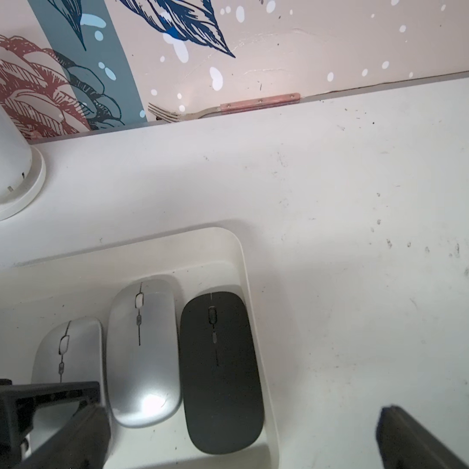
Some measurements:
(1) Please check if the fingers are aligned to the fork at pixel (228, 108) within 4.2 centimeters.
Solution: No.
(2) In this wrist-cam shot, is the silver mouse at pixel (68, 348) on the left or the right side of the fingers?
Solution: Left.
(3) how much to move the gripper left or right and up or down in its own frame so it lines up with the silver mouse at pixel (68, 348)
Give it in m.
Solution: Left 0.136 meters, down 0.075 meters.
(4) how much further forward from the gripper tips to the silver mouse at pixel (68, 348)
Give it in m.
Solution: Approximately 0.110 meters.
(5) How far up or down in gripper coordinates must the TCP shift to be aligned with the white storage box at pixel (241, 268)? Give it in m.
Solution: Down 0.038 meters.
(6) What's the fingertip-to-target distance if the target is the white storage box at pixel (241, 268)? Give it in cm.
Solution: Approximately 17.0 centimeters.
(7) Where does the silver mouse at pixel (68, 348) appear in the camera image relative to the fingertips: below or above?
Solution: Above.
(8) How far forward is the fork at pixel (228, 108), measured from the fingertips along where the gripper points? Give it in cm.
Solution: Approximately 41.2 centimeters.
